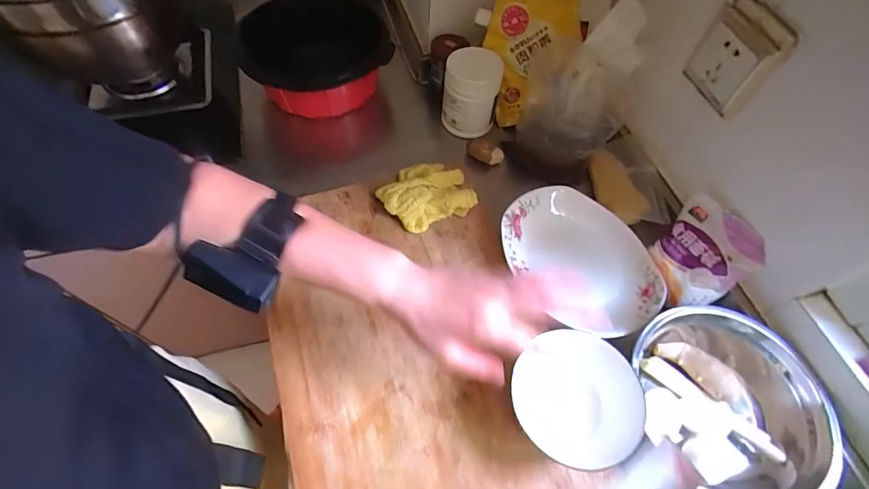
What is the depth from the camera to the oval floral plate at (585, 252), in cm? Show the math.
Opposite edges: (521, 195), (643, 327)
Physical span across the line of sight ≈ 24.3 cm
Span in the image = √((643 − 521)² + (327 − 195)²) = 180 px
Focal length ≈ 420 px
Distance = focal length × physical span / span in the image = 420 × 24.3 / 180 = 56.7 cm
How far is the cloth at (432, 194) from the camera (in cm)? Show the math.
Opposite edges: (398, 219), (461, 170)
Physical span across the line of sight ≈ 11.5 cm
Span in the image = √((461 − 398)² + (219 − 170)²) = 80 px
Distance = focal length × physical span / span in the image = 420 × 11.5 / 80 = 60.4 cm
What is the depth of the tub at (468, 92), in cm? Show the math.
Opposite edges: (477, 47), (464, 138)
Physical span across the line of sight ≈ 14.4 cm
Span in the image = √((477 − 464)² + (138 − 47)²) = 92 px
Distance = focal length × physical span / span in the image = 420 × 14.4 / 92 = 65.7 cm
